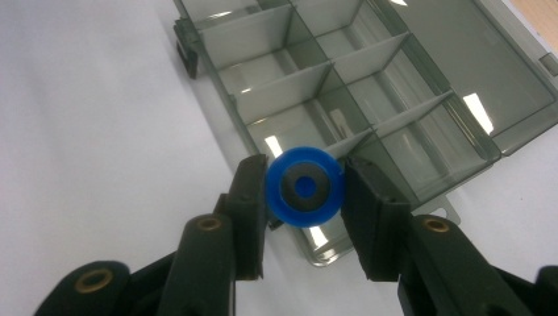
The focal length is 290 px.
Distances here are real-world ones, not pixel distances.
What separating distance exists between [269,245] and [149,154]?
94 mm

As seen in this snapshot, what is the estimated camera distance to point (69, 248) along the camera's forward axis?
0.520ft

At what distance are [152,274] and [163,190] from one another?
12.0 cm

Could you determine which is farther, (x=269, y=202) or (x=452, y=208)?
(x=452, y=208)

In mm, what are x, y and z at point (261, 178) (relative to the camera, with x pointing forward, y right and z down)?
(81, -5, 6)

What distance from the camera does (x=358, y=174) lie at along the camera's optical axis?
80mm

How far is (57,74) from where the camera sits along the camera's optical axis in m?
0.191

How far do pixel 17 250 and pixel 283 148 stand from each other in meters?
0.161

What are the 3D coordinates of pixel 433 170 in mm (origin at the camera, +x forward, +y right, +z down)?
(203, 111, 9)

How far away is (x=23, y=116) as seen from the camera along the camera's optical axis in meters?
0.179

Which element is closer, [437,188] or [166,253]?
[166,253]

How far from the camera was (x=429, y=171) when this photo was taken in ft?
0.665

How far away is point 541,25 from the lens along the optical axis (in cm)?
29.5

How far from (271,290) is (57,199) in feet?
0.446

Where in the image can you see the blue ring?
(303, 186)

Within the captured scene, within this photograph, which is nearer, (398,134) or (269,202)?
(269,202)

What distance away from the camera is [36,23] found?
7.91 inches

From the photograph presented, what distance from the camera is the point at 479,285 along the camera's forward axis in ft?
0.161
